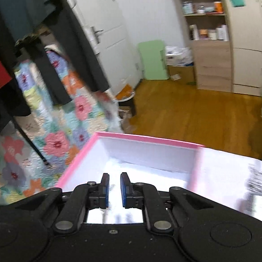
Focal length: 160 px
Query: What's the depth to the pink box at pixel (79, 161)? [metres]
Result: 0.288 m
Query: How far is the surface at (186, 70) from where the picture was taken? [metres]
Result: 1.868 m
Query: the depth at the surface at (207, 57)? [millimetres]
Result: 1548 mm
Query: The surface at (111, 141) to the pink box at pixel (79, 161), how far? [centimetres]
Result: 7.4 cm
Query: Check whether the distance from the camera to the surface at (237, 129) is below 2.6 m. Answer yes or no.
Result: yes
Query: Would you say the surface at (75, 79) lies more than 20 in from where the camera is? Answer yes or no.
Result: yes
